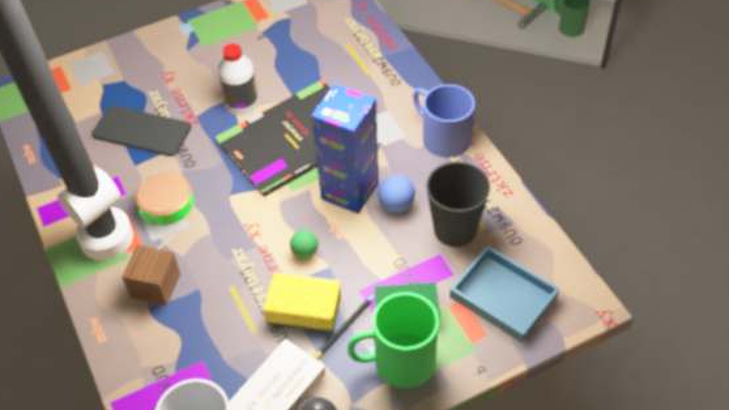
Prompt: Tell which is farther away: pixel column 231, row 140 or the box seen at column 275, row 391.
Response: Between the box seen at column 275, row 391 and pixel column 231, row 140, the one that lies farther from the camera is pixel column 231, row 140.

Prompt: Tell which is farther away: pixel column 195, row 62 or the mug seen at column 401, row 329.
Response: Between the mug seen at column 401, row 329 and pixel column 195, row 62, the one that lies farther from the camera is pixel column 195, row 62.

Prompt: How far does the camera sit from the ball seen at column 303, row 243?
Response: The camera is separated from the ball seen at column 303, row 243 by 1.38 meters.

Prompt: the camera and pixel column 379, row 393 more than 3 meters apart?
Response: no

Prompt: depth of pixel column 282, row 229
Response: Pixel column 282, row 229 lies at roughly 1.45 meters from the camera.

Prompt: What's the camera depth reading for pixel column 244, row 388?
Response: Pixel column 244, row 388 has a depth from the camera of 1.26 meters.

